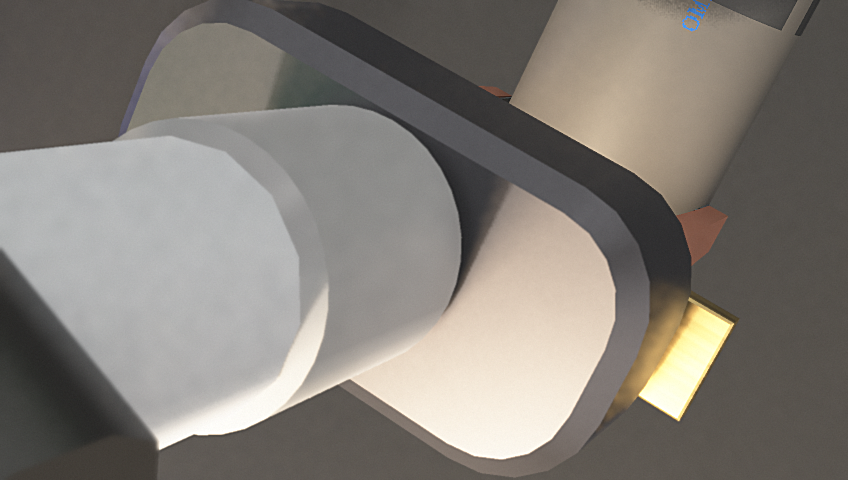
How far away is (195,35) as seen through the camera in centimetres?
24.8

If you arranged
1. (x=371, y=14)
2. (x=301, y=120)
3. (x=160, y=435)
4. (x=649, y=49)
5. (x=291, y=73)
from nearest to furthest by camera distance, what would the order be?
1. (x=160, y=435)
2. (x=301, y=120)
3. (x=291, y=73)
4. (x=649, y=49)
5. (x=371, y=14)

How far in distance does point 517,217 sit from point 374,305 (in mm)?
37

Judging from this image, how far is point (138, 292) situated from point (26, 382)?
0.037 m

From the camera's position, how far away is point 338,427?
61.0cm

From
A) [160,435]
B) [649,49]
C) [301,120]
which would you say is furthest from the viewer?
[649,49]

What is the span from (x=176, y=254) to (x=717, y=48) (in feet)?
0.672

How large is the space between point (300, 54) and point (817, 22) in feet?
1.648

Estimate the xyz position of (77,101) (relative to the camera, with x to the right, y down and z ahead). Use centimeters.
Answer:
(-16.7, -6.7, 66.0)

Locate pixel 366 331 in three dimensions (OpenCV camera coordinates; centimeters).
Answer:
(-0.8, 1.3, 20.2)

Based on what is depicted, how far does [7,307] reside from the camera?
0.121 metres

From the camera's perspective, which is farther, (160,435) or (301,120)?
(301,120)

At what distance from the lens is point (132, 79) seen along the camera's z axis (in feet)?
2.182

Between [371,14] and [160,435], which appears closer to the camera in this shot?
[160,435]

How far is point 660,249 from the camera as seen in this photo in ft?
0.766

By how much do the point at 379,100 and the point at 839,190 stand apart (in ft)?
1.537

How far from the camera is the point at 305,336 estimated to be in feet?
0.613

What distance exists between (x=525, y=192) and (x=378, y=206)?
32 millimetres

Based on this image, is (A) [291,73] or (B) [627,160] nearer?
(A) [291,73]

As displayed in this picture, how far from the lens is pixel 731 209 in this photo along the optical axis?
25.63 inches

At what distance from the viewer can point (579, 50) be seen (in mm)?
345

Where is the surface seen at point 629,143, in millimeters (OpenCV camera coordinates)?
(51, -24, 342)

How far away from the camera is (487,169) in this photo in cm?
22.8
